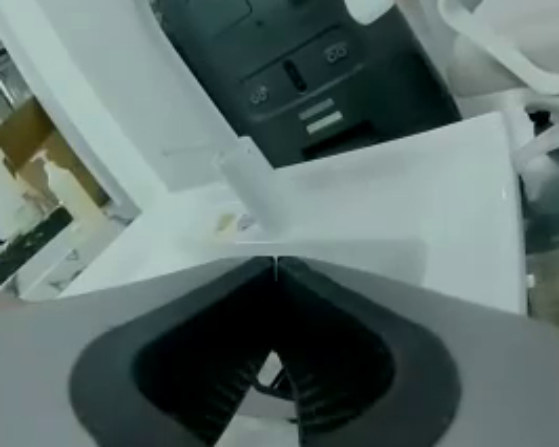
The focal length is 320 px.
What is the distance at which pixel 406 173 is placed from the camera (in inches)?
12.13

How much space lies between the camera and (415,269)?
9.61 inches

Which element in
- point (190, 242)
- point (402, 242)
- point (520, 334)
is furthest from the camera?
point (190, 242)

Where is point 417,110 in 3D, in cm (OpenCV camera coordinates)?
(34.8, -26.3, 71.9)

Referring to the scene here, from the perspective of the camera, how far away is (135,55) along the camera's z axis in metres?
0.64

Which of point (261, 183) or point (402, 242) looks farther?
point (261, 183)

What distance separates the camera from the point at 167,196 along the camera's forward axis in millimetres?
713

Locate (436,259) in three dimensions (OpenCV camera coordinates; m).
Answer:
(0.114, 0.031, 0.232)

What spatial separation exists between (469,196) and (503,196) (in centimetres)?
3.0

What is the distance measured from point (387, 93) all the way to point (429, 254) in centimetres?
57.7

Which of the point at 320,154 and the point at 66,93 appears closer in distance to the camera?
the point at 66,93

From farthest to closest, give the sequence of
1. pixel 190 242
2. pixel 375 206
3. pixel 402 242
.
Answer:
pixel 190 242 → pixel 375 206 → pixel 402 242

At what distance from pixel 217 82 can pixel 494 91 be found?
673 mm

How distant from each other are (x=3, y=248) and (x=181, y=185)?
1301 mm

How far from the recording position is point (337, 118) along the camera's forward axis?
766 mm

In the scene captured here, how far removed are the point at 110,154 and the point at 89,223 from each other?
32.1 centimetres

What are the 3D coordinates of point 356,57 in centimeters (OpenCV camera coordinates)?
(18.3, -37.1, 64.7)

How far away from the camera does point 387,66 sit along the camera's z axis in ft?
2.15

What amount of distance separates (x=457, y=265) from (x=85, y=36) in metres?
0.78

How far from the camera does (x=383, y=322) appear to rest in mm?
78

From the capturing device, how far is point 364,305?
8.5cm

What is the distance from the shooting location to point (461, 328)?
0.238 feet
